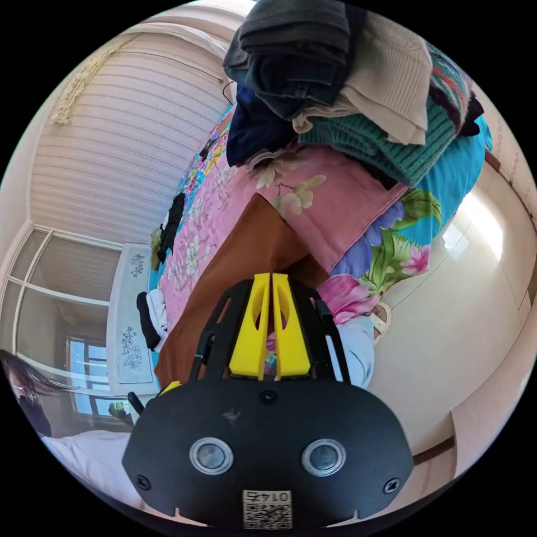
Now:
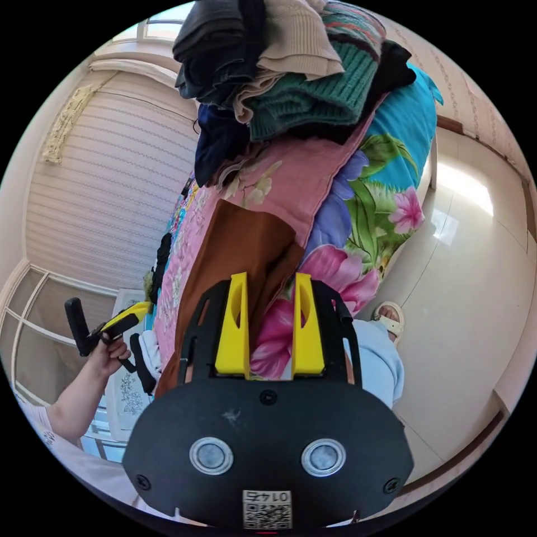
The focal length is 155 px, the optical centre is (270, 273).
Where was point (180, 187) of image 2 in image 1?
[198, 146]
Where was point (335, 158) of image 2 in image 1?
[377, 203]
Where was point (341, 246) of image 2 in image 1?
[357, 277]
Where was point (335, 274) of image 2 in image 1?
[346, 295]
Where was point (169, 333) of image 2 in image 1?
[179, 296]
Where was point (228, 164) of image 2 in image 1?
[264, 151]
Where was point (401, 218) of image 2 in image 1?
[410, 265]
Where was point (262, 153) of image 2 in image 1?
[303, 151]
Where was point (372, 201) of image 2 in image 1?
[392, 251]
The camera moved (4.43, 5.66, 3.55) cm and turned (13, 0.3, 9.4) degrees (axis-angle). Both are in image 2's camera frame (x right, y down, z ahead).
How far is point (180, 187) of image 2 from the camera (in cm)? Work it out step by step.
In image 1: (198, 146)
Lens distortion: too large to triangulate
Depth ≈ 136.2 cm
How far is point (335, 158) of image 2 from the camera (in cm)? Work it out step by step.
In image 1: (377, 203)
Lens distortion: too large to triangulate
Depth ≈ 13.2 cm
